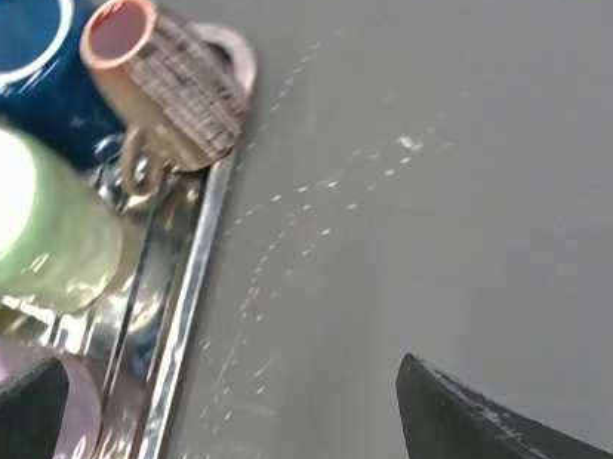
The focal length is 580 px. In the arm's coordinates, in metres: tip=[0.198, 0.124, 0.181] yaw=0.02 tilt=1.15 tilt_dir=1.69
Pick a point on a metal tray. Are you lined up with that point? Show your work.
Metal tray: pixel (135, 364)
Where the gripper would land, going straight down: (303, 414)
Offset right in the image ≈ -0.096 m
Offset up in the image ≈ 0.028 m
Image right, in the arm's axes = (cos(yaw), sin(yaw)) = (cos(0.02), sin(0.02)) = (1.000, 0.020)
Image up, in the arm's axes = (-sin(yaw), cos(yaw)) = (-0.020, 1.000)
Move = offset right * image right + offset up * image up = -0.096 * (1.000, 0.020) + 0.028 * (-0.020, 1.000) = (-0.097, 0.026) m
Goal = tip + move = (0.198, 0.124) + (-0.097, 0.026) = (0.101, 0.150) m
Length of the move = sqrt((-0.097)^2 + 0.026^2) = 0.100 m
Lined up (within 0.02 m)? 0.100 >= 0.02, so no
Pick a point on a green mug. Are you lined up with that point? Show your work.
Green mug: pixel (3, 221)
Where the gripper would land, going straight down: (303, 414)
Offset right in the image ≈ -0.128 m
Offset up in the image ≈ 0.083 m
Image right, in the arm's axes = (cos(yaw), sin(yaw)) = (cos(0.02), sin(0.02)) = (1.000, 0.020)
Image up, in the arm's axes = (-sin(yaw), cos(yaw)) = (-0.020, 1.000)
Move = offset right * image right + offset up * image up = -0.128 * (1.000, 0.020) + 0.083 * (-0.020, 1.000) = (-0.130, 0.080) m
Goal = tip + move = (0.198, 0.124) + (-0.130, 0.080) = (0.068, 0.204) m
Length of the move = sqrt((-0.130)^2 + 0.080^2) = 0.153 m
Lined up (within 0.02 m)? 0.153 >= 0.02, so no
